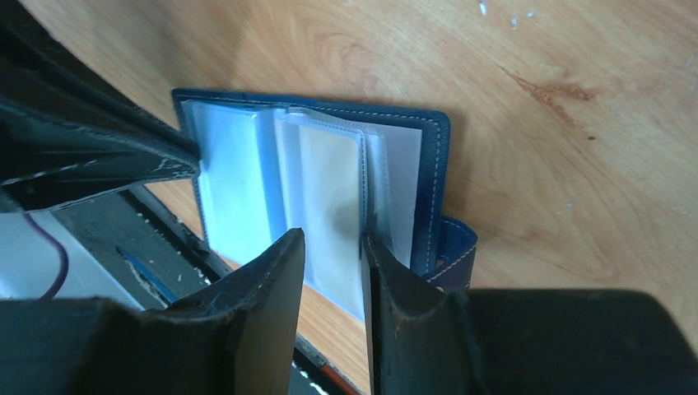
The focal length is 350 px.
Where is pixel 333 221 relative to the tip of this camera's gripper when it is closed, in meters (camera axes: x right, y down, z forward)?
(0.001, -0.006, 0.011)

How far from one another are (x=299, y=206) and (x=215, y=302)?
0.097 meters

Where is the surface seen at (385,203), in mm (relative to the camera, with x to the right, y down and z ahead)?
(17, 3, 146)

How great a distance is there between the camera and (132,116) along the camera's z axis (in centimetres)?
16.7

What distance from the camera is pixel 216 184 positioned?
198 millimetres

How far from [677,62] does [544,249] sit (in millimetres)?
70

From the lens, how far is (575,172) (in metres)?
0.118

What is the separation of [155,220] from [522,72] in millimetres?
273

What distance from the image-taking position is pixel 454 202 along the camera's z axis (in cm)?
14.4

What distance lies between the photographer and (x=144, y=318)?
0.132ft

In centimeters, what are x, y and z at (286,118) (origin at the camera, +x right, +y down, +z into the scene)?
(-2.7, -3.4, 15.8)

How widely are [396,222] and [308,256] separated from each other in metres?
0.054

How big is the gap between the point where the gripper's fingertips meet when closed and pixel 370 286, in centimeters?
5.0

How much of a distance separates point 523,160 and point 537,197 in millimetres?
15

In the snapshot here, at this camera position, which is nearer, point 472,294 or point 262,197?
point 472,294

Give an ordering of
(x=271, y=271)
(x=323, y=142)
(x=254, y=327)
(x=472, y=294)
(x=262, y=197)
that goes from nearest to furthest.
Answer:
(x=472, y=294) < (x=254, y=327) < (x=271, y=271) < (x=323, y=142) < (x=262, y=197)

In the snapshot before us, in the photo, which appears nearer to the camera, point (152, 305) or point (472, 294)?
point (472, 294)

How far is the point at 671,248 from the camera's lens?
114 mm

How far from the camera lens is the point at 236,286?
0.088 m

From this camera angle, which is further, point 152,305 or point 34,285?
point 34,285

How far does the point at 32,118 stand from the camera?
13.0 centimetres

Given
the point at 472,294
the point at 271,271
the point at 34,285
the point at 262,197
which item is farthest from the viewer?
the point at 34,285

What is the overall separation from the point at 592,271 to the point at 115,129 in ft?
0.662

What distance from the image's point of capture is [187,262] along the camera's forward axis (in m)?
0.274

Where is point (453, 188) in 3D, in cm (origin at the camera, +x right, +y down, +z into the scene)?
(4.4, -0.3, 14.2)

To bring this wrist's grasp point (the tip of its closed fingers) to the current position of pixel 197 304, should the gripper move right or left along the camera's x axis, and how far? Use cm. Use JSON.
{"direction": "left", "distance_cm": 2.5}

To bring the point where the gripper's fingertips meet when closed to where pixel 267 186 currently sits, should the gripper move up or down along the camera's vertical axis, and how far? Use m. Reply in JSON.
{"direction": "up", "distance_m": 0.022}
